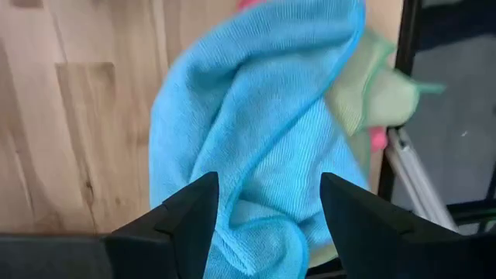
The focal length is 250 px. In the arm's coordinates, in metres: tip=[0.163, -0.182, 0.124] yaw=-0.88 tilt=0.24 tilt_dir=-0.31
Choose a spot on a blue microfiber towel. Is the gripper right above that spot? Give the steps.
Blue microfiber towel: pixel (245, 126)
Going straight down, the gripper lands at: (245, 148)
Offset right in the image ≈ 0.001 m
Offset up in the image ≈ 0.015 m
Image right, in the arm's axes = (cos(yaw), sin(yaw)) = (cos(-0.88), sin(-0.88)) = (0.637, -0.771)
Image up, in the arm's axes = (-sin(yaw), cos(yaw)) = (0.771, 0.637)
Move = offset right × image right + offset up × image up = 0.001 × (0.637, -0.771) + 0.015 × (0.771, 0.637) = (0.012, 0.009) m
New position = tip + move = (0.163, -0.182) + (0.012, 0.009) = (0.175, -0.173) m
Distance to move = √(0.012² + 0.009²) = 0.015 m
Lined up (within 0.02 m)? 0.015 < 0.02, so yes
